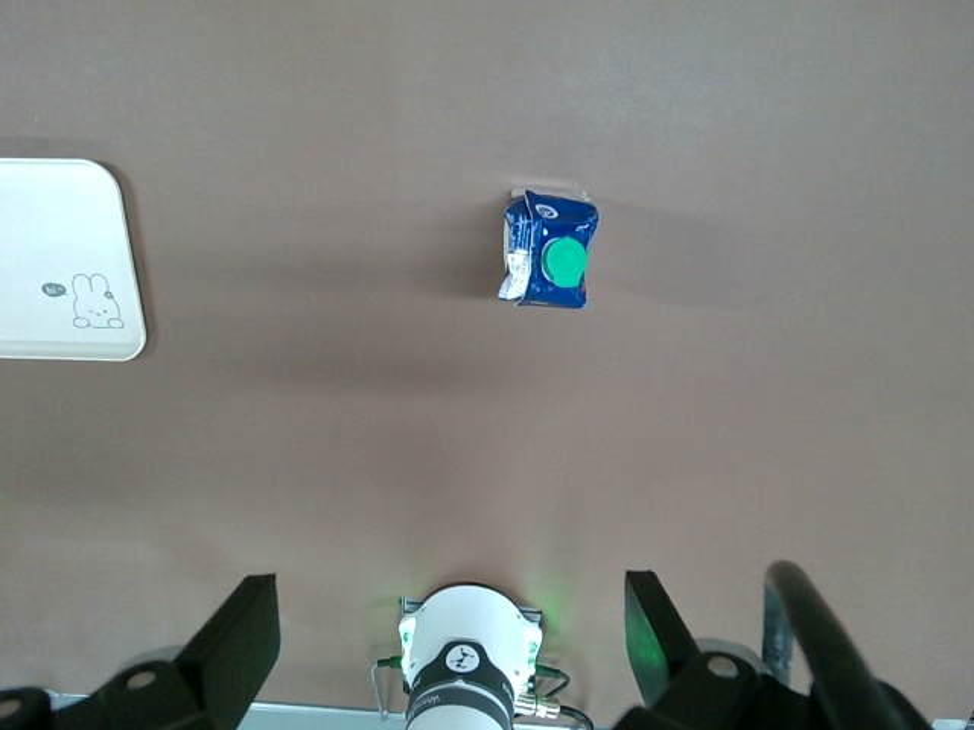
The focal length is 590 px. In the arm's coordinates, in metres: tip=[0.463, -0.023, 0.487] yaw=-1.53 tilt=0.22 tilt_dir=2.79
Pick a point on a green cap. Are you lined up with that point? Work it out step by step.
Green cap: at (563, 257)
Going straight down, the gripper lands at: (514, 279)
Error right in the picture ≈ 0.042 m
Error up in the picture ≈ 0.051 m
Picture right, in the arm's axes = (cos(yaw), sin(yaw)) = (cos(-1.53), sin(-1.53)) = (0.041, -0.999)
Picture up, in the arm's axes = (-sin(yaw), cos(yaw)) = (0.999, 0.041)
Move = error right × picture right + error up × picture up = 0.042 × (0.041, -0.999) + 0.051 × (0.999, 0.041) = (0.053, -0.040) m
Goal = tip + move = (0.463, -0.023) + (0.053, -0.040) = (0.516, -0.063) m
Distance to move = √(0.053² + (-0.040)²) = 0.066 m
Lined up (within 0.02 m)? 0.066 ≥ 0.02, so no
